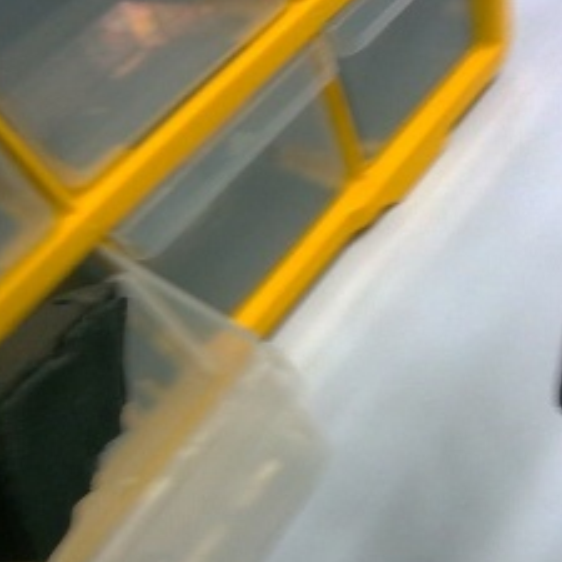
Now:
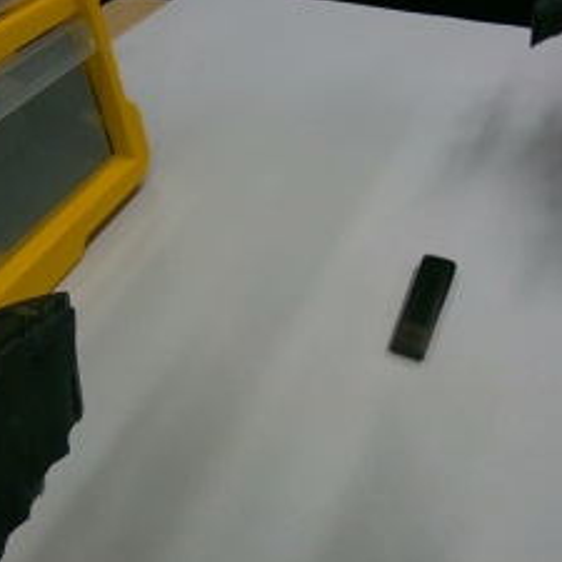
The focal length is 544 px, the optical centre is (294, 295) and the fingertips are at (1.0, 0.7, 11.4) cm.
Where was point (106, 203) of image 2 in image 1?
[471, 90]
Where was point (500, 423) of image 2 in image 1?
out of view
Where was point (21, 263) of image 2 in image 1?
[406, 145]
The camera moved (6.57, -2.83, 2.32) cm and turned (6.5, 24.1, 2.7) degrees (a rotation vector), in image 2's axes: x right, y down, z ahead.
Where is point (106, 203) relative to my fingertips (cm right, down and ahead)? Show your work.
In image 1: (471, 90)
Lens distortion: small
Without the rotation = (471, 90) rotated by (-6.5, -24.1, -2.7) degrees = (226, 163)
Parallax in x = 226 - 106 = 120 px
Pixels from centre = 226 - 294 = -68 px
Depth = (focal length * move right - pixels from centre * move ahead) / parallax = (544 * 6.57 - (-68) * 2.32) / 120 = (3574.08 - (-157.76)) / 120 = 3731.84 / 120 = 31.1 cm
Right of the camera = (x - centre x) * depth / focal length = (106 - 294) * 31.1 / 544 = -10.7 cm
Down from the camera = (y - centre y) * depth / focal length = (203 - 295) * 31.1 / 544 = -5.3 cm
From the fingertips = (right, down, depth) - fingertips = (-10.7, -5.3, 31.1) - (1.0, 0.7, 11.4) = (-11.7, -6.0, 19.7) cm
If I closed now, would that point be between the fingertips? no
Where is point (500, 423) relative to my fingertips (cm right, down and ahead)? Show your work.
In image 1: out of view, so can't triangulate
Estimated depth: about 23.3 cm
Right of the camera = (x - centre x) * depth / focal length = (500 - 294) * 23.3 / 544 = 8.8 cm
Down from the camera = (y - centre y) * depth / focal length = (423 - 295) * 23.3 / 544 = 5.5 cm
From the fingertips = (right, down, depth) - fingertips = (8.8, 5.5, 23.3) - (1.0, 0.7, 11.4) = (7.8, 4.8, 11.9) cm
If I closed now, would that point be between the fingertips? no
